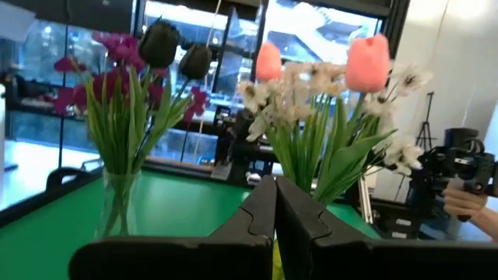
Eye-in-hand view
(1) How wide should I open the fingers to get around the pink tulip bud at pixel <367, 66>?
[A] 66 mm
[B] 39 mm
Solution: B
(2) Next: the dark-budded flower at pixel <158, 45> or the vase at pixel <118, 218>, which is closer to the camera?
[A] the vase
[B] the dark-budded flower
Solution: B
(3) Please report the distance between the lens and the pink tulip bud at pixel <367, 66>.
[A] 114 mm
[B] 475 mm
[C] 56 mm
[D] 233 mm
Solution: D
